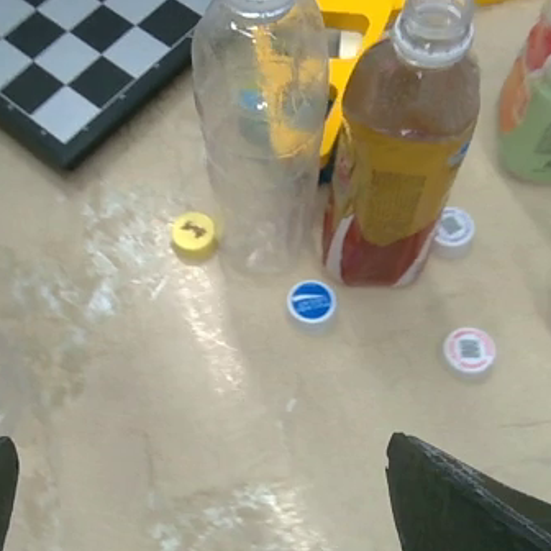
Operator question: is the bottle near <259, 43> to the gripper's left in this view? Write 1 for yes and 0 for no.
0
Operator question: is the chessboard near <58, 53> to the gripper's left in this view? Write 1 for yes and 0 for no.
1
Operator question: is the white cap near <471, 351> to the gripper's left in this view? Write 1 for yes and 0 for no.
0
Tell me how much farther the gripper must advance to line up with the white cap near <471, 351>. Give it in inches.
Around 6.7 inches forward.
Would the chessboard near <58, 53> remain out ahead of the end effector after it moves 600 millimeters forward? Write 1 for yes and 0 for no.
0
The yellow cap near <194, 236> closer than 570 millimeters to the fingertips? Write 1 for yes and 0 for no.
1
